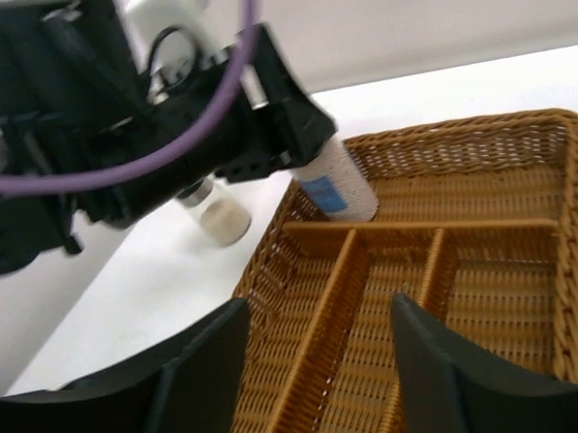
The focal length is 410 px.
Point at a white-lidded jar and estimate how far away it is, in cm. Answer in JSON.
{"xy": [210, 204], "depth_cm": 51.6}
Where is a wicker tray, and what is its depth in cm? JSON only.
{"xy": [479, 229], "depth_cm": 31.6}
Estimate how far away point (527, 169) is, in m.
0.39
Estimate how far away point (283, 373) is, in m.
0.38
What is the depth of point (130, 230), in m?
0.73
